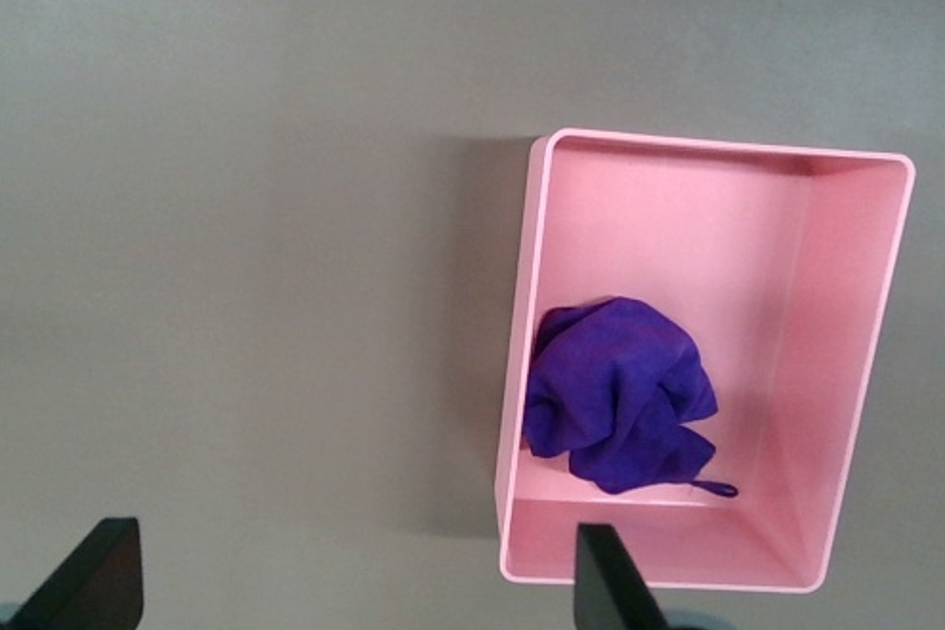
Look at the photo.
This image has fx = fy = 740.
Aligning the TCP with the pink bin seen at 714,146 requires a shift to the right.
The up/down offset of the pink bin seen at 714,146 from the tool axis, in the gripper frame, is 4 in up.
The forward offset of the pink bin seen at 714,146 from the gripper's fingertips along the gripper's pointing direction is 13 in.
